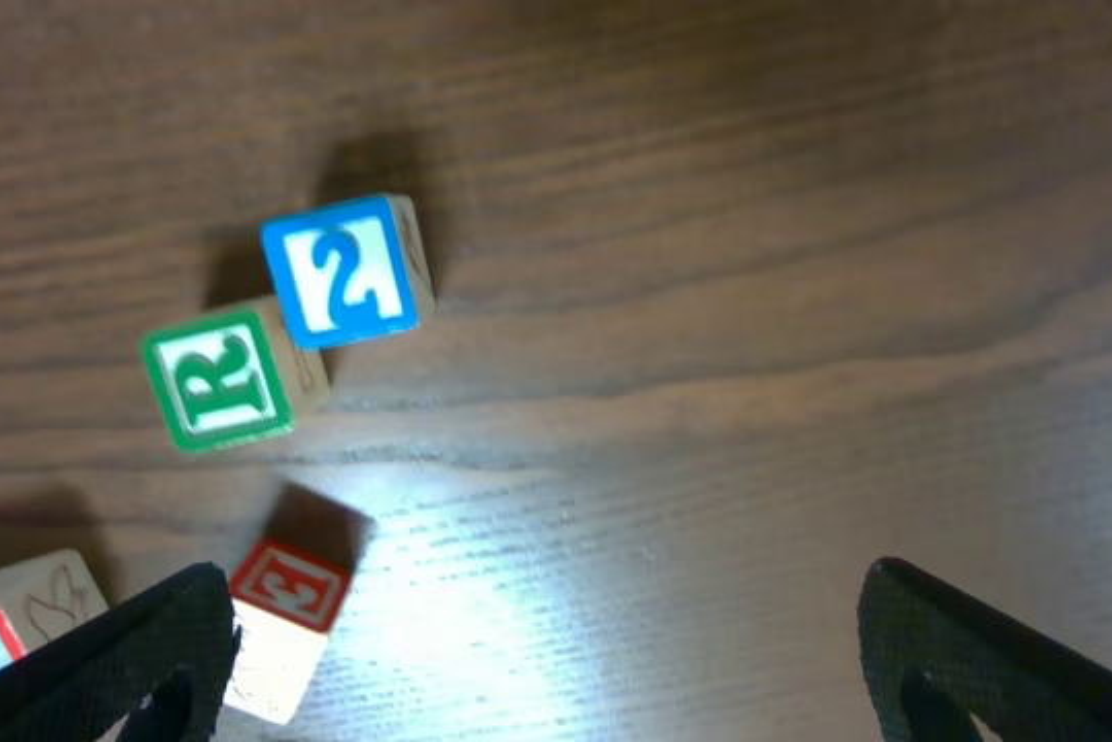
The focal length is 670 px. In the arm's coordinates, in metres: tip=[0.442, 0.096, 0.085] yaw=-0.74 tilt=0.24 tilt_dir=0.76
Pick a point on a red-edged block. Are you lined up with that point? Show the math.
Red-edged block: at (287, 584)
Going straight down, the gripper lands at: (531, 429)
Error right in the picture ≈ -0.066 m
Error up in the picture ≈ -0.040 m
Picture right, in the arm's axes = (cos(yaw), sin(yaw)) = (cos(-0.74), sin(-0.74)) = (0.738, -0.674)
Picture up, in the arm's axes = (-sin(yaw), cos(yaw)) = (0.674, 0.738)
Move = error right · picture right + error up · picture up = -0.066 · (0.738, -0.674) + (-0.040) · (0.674, 0.738) = (-0.076, 0.015) m
Target = tip + move = (0.442, 0.096) + (-0.076, 0.015) = (0.366, 0.111) m
Length of the move = √((-0.076)² + 0.015²) = 0.077 m
Lined up (within 0.02 m)? 0.077 ≥ 0.02, so no
